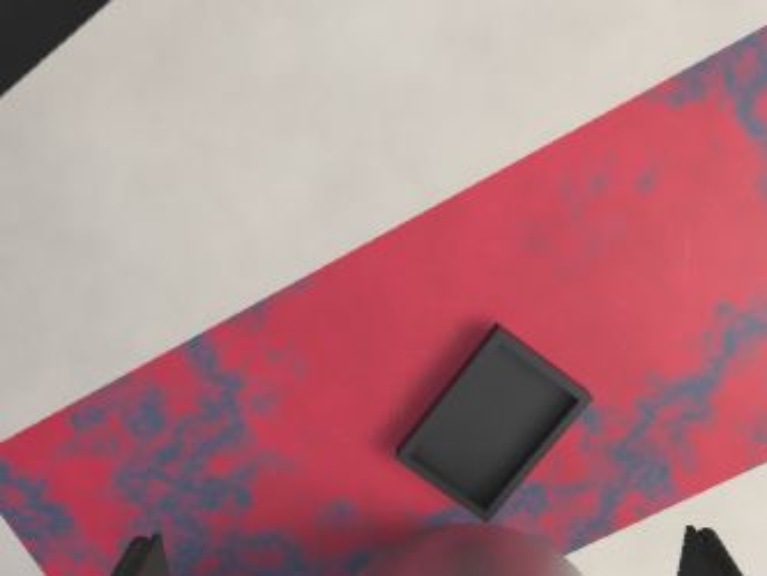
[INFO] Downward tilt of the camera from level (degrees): 80
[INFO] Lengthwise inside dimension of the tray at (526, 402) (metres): 0.091
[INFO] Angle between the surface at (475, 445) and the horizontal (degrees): 0
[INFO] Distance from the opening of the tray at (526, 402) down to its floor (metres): 0.012
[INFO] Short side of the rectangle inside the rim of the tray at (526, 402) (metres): 0.059
